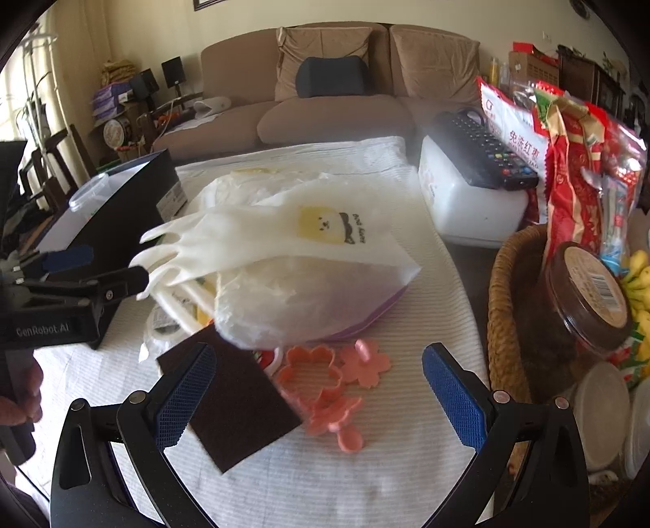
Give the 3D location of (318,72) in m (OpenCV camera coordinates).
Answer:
(-0.013, -0.995, 0.992)

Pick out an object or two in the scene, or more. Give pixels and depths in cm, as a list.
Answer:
- pink flower-shaped plastic cutters [329,382]: 18.7 cm

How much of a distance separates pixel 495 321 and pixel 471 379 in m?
0.106

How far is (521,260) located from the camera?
188 millimetres

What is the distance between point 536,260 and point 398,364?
18.6 centimetres

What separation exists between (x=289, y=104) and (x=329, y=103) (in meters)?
0.190

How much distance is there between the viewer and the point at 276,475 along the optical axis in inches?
5.62

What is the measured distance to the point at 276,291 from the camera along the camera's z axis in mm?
181

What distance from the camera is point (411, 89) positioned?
1063 millimetres

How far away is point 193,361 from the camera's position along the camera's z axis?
0.088 meters

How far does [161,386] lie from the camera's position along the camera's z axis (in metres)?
0.068

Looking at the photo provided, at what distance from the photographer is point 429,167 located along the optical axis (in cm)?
29.9

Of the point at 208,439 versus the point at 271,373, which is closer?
the point at 208,439

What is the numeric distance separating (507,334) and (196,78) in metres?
2.059

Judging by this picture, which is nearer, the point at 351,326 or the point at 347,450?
the point at 347,450

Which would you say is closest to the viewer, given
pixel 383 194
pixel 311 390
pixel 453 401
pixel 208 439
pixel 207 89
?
pixel 453 401

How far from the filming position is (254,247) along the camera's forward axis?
186 millimetres

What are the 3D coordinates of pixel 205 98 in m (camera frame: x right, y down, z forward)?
(-0.760, -1.114, 1.244)
